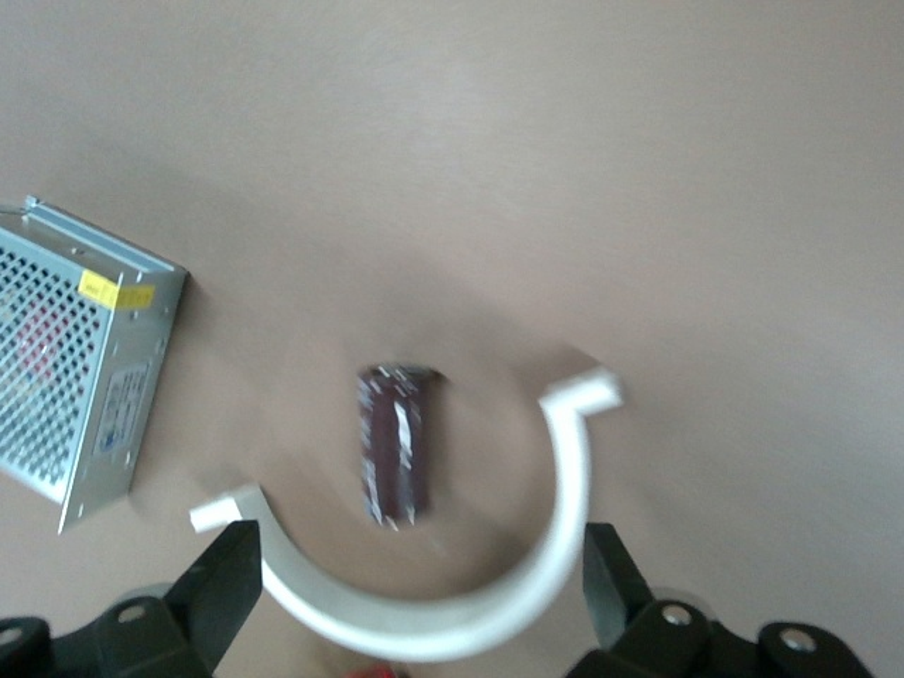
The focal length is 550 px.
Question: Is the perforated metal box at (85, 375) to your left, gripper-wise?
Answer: Yep

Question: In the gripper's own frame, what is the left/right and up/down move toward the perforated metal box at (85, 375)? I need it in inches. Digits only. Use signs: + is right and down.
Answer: (-5.9, -1.7)

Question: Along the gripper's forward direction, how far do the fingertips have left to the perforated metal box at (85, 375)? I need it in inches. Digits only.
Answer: 2.9

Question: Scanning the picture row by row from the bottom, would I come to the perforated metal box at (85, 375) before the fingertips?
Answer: Nope

